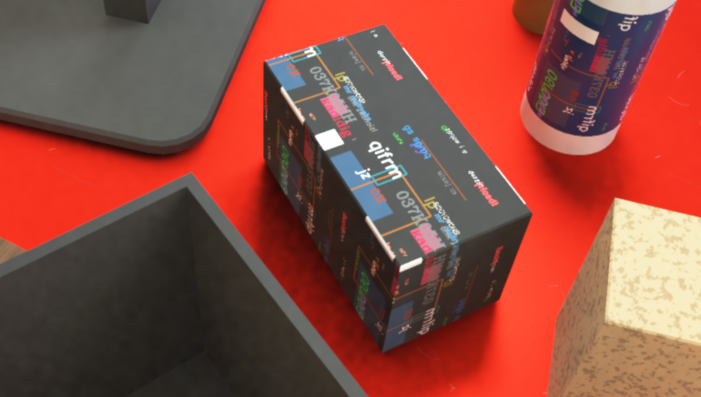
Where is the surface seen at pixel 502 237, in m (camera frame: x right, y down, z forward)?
(0.063, 0.016, 0.387)

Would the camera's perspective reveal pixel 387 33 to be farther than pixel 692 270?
Yes

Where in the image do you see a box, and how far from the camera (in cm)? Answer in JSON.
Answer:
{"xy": [390, 184], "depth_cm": 38.8}

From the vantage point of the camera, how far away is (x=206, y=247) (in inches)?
12.98

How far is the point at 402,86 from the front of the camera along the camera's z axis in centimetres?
42.3

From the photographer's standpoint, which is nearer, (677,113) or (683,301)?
(683,301)

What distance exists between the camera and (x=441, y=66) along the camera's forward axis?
0.534m

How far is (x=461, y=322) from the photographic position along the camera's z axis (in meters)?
0.431

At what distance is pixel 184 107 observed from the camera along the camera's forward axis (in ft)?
1.594

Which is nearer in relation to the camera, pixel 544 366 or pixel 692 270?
pixel 692 270

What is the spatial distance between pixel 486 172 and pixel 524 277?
77 mm

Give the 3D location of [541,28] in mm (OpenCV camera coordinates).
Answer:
(113, -101, 553)

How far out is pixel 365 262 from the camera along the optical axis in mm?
396

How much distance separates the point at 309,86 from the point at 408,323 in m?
0.115

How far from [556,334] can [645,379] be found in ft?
0.247

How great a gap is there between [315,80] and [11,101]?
169mm

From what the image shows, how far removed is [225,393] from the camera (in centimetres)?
39.7

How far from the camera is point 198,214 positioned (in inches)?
12.58
